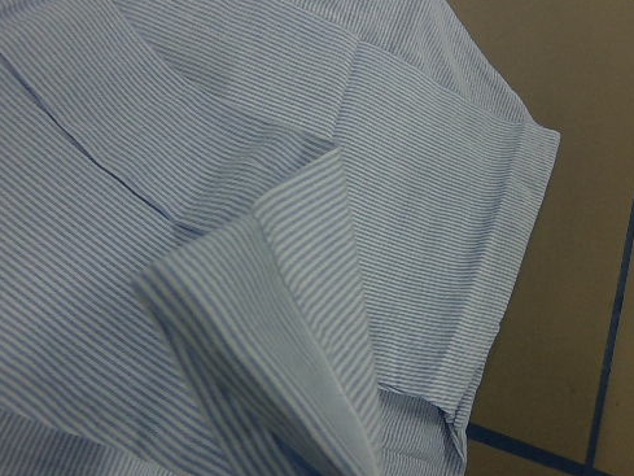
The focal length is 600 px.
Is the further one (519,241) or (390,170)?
(519,241)

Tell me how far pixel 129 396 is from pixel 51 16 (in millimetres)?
169

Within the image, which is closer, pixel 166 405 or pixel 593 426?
pixel 166 405

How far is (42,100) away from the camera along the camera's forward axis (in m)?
0.262

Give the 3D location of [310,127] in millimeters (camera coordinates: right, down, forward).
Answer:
(-4, -61, 332)

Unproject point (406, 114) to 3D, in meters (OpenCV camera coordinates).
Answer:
(0.055, -0.076, 0.371)

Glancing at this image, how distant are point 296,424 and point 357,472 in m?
0.021

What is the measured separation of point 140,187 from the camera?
28.1 cm

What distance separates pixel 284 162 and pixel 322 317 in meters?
0.130

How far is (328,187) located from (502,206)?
18.0 centimetres

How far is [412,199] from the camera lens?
369 millimetres

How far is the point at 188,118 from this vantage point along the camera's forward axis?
296 millimetres

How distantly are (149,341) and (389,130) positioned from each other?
188mm

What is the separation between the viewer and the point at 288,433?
17.3 cm

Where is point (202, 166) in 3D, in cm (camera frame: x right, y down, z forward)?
(-5.6, -3.5, 29.8)

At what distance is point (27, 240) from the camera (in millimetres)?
255

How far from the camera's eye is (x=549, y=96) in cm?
45.0

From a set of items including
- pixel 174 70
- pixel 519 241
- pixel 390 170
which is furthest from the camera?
pixel 519 241

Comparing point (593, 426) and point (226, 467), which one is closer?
point (226, 467)

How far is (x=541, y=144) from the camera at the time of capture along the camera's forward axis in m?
0.424

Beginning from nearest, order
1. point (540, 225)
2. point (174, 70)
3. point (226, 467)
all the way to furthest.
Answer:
point (226, 467)
point (174, 70)
point (540, 225)

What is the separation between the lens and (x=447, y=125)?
38.9cm

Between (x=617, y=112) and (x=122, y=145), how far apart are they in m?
0.410
